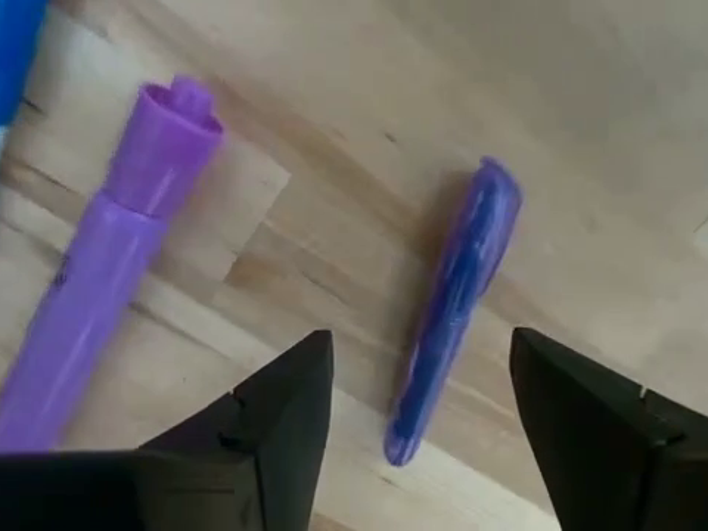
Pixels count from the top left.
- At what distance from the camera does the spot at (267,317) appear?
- ~13.2 cm
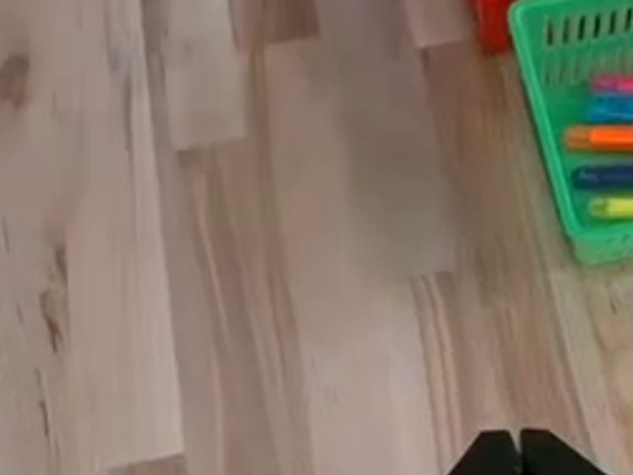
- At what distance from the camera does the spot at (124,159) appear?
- ~40.6 cm
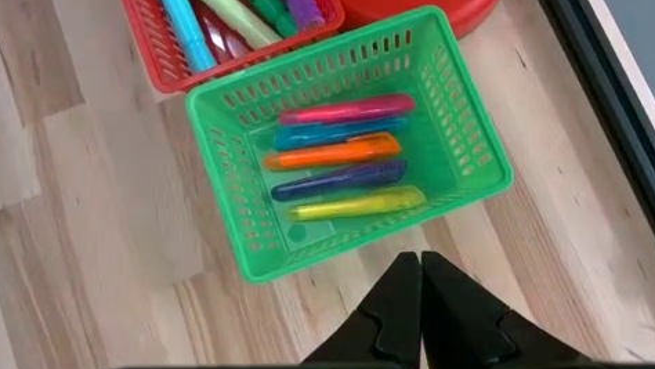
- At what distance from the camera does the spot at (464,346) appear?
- ~6.4 cm
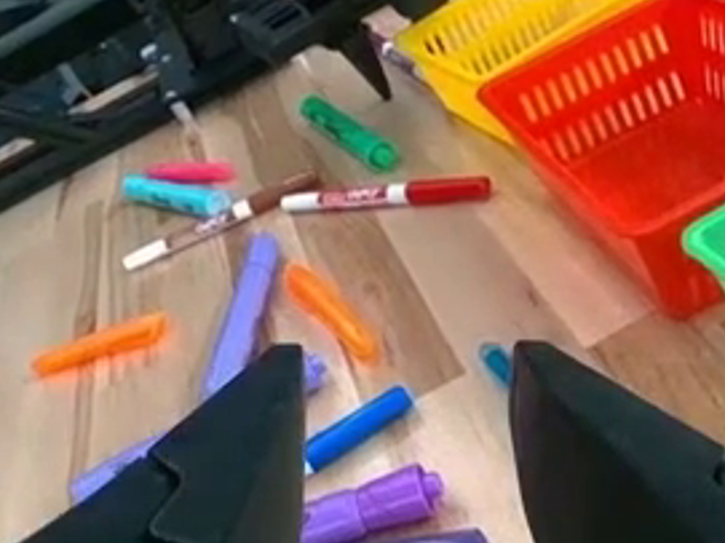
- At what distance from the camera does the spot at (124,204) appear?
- ~63.4 cm
